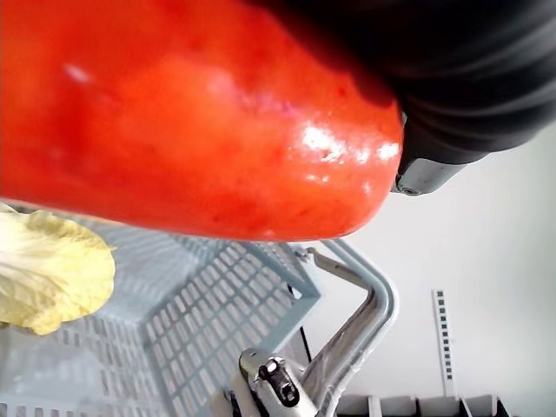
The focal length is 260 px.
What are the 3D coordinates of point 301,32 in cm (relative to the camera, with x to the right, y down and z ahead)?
(0.4, -4.3, 6.1)

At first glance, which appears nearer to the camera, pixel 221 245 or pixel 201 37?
pixel 201 37

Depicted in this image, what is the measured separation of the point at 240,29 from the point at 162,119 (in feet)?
0.09

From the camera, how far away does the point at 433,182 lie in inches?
4.16

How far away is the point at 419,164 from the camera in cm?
9.1

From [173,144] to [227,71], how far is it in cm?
2.2

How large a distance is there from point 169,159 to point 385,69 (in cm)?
5.7

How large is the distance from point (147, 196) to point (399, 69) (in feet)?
0.21

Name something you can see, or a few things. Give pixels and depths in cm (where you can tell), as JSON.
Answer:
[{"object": "orange carrot", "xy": [191, 114], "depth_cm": 6.3}, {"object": "cabbage", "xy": [52, 269]}]

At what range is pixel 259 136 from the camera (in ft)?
0.23

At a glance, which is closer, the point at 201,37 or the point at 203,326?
the point at 201,37

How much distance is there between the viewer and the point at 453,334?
1035 mm

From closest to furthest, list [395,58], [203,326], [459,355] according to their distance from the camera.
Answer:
[395,58], [203,326], [459,355]

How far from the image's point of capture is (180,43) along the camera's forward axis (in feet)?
0.19

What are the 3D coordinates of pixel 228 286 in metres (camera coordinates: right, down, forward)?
(-0.075, 0.092, 0.349)

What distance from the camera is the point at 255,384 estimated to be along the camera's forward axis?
0.13m

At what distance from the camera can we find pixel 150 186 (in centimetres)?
5.7

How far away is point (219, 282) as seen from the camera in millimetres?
356
